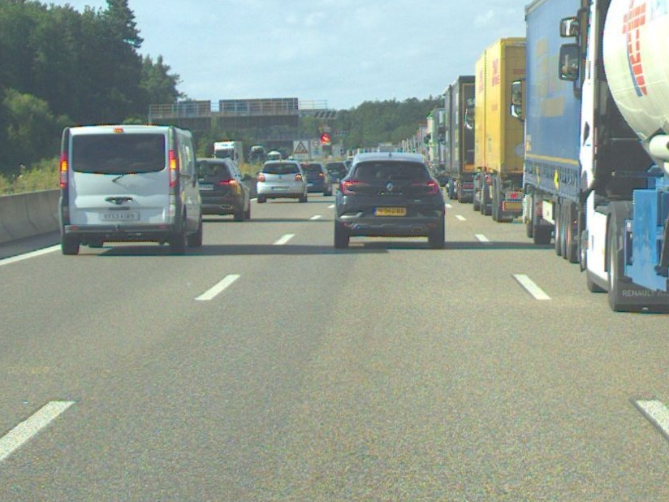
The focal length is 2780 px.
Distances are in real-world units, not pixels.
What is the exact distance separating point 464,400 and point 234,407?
4.78 ft

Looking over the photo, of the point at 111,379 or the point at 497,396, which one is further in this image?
the point at 111,379

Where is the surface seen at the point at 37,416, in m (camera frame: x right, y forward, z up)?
(-1.71, 16.16, -0.95)

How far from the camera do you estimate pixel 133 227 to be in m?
41.0

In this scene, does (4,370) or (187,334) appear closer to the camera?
(4,370)

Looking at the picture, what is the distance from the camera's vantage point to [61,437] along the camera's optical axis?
49.6ft

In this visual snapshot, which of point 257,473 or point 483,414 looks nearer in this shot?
point 257,473

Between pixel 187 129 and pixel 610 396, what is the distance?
2426 cm

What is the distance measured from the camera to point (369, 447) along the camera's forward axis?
14.5 metres

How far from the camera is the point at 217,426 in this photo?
15725 mm

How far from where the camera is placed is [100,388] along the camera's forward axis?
59.3 ft

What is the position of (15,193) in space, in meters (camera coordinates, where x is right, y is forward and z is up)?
(-5.57, 48.65, 1.00)

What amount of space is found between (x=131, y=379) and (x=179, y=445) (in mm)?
4244

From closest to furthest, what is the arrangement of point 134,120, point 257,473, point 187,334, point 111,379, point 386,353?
1. point 257,473
2. point 111,379
3. point 386,353
4. point 187,334
5. point 134,120

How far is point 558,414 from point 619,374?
2960mm

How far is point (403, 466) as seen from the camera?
44.4 ft

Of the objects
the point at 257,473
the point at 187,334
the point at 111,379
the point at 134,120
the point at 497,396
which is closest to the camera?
the point at 257,473

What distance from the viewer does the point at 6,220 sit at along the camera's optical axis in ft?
155

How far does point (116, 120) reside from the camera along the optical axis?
1625 inches

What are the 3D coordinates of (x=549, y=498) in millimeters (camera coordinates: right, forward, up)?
(954, 12351, -1089)

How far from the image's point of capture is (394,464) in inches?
541

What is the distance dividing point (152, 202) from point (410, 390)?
2341 cm

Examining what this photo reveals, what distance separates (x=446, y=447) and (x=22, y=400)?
12.5 ft
